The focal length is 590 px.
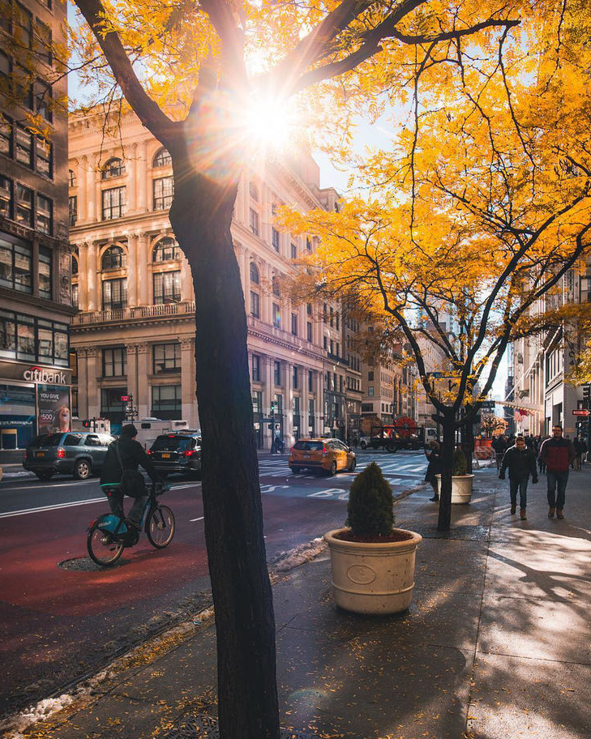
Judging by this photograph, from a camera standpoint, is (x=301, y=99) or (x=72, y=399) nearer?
(x=301, y=99)

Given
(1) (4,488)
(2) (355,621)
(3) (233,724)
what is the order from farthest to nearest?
(1) (4,488) → (2) (355,621) → (3) (233,724)

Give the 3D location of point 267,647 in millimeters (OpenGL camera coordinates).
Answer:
(-143, -1392, -2914)

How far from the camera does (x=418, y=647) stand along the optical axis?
476cm

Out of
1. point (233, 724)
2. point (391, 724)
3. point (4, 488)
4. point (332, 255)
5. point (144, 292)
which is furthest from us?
point (144, 292)

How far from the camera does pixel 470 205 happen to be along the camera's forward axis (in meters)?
10.5

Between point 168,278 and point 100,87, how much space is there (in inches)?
1939

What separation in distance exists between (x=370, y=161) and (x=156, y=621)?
8635 mm

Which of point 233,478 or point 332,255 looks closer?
point 233,478

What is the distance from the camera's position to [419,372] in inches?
445

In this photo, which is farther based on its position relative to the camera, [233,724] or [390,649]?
[390,649]

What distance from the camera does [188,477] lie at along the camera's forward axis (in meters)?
22.4

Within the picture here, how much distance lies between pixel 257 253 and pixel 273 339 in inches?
356

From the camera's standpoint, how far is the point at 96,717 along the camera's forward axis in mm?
3634

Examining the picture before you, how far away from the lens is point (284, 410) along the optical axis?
6425cm

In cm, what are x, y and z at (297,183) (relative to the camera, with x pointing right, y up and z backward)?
(17, 2139, -6761)

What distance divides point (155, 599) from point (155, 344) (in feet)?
158

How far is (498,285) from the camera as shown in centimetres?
998

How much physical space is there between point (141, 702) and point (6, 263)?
32.3 meters

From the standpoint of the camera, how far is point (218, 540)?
9.47ft

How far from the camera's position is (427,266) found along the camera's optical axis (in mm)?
11368

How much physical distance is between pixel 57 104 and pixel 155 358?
161 feet

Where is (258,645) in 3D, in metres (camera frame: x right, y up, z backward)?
(-0.18, -1.36, -2.87)
